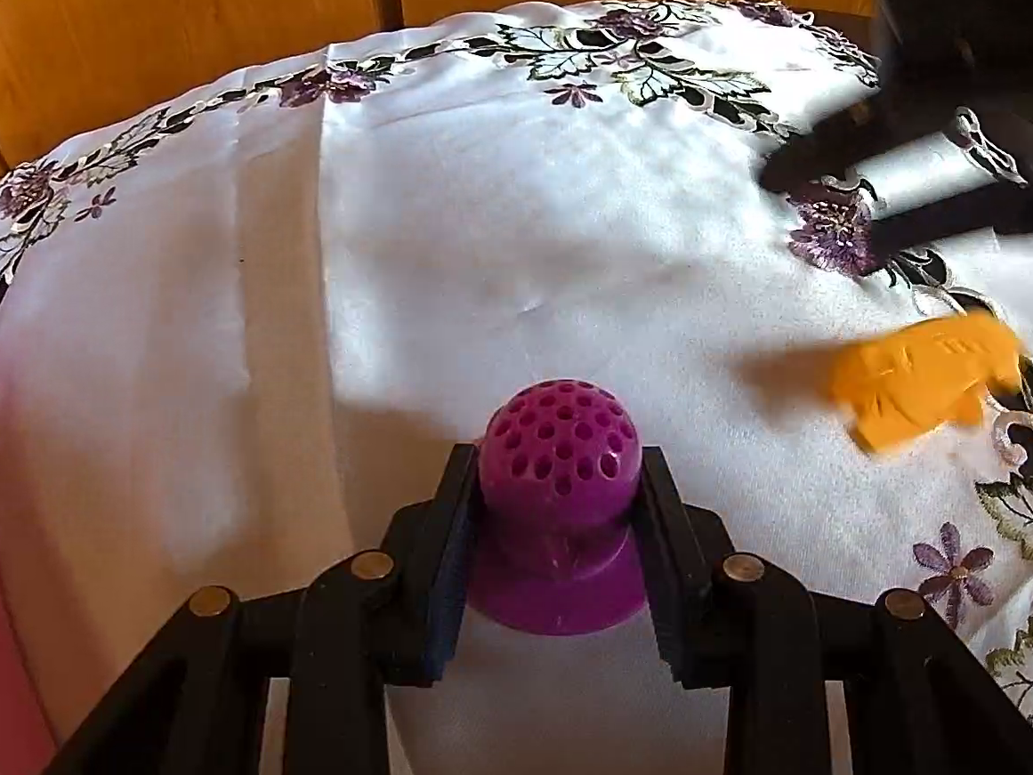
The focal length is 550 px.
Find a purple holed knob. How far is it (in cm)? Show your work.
Location: (560, 455)
Edge pixels: (485, 507), (630, 507)
Span in pixels = 630 - 485 = 145 px
True span ≈ 2.6 cm
Depth = focal length · true span / span in pixels = 550 · 2.6 / 145 = 9.9 cm
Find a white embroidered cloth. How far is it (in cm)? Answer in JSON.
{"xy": [254, 302], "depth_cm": 16.2}
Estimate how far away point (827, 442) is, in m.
0.134
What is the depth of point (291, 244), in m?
0.181
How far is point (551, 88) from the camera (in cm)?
27.0
